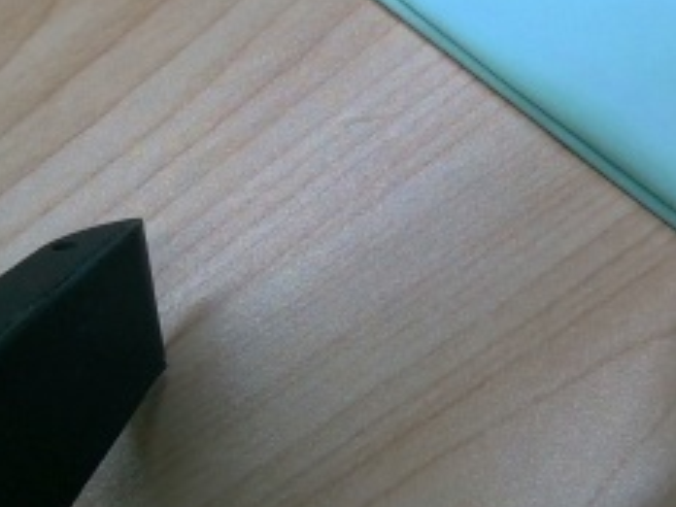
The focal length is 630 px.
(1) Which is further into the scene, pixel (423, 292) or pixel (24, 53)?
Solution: pixel (24, 53)
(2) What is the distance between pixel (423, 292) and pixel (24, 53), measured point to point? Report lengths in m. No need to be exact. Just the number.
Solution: 0.09
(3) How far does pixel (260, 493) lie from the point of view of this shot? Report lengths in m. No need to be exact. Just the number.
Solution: 0.09
